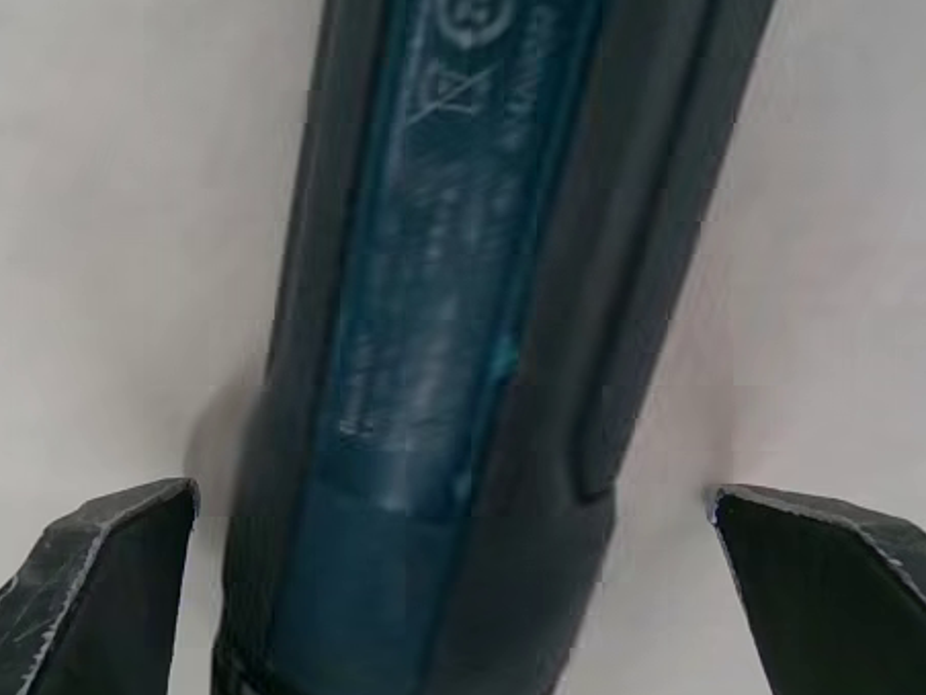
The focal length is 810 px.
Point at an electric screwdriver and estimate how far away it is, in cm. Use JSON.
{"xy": [525, 95], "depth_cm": 5.8}
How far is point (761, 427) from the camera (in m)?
0.097
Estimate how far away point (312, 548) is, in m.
0.077
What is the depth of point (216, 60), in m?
0.082
